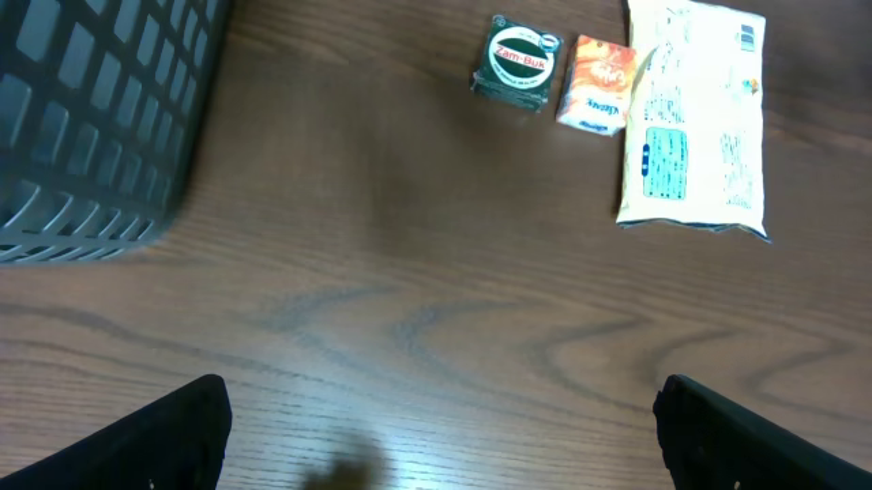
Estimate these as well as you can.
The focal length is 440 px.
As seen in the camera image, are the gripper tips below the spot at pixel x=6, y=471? no
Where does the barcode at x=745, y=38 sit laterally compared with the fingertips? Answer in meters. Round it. right: 0.26 meters
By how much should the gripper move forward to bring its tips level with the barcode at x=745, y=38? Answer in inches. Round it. 14 inches
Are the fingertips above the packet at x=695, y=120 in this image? no
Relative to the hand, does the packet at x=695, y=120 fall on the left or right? right
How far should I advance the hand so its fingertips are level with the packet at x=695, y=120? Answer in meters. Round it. 0.30 meters
